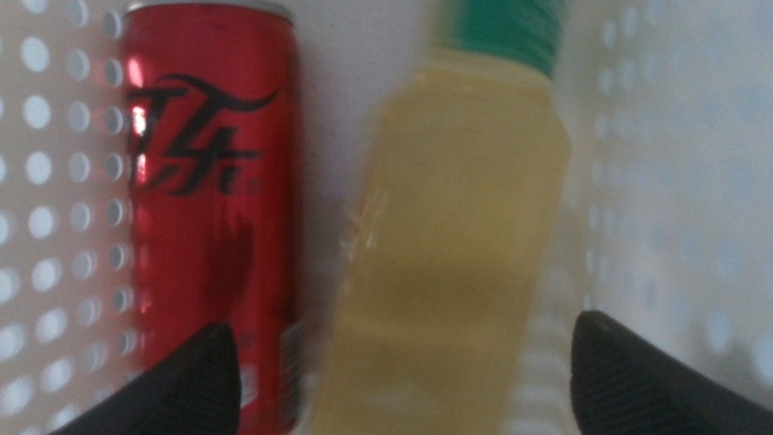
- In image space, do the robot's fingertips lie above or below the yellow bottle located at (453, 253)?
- below
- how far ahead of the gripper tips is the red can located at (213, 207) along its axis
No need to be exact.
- 6 centimeters
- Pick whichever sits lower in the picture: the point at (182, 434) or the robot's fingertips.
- the point at (182, 434)
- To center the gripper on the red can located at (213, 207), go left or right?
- left
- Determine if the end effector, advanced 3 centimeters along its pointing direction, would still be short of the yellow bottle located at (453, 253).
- yes
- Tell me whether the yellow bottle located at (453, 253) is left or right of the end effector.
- right
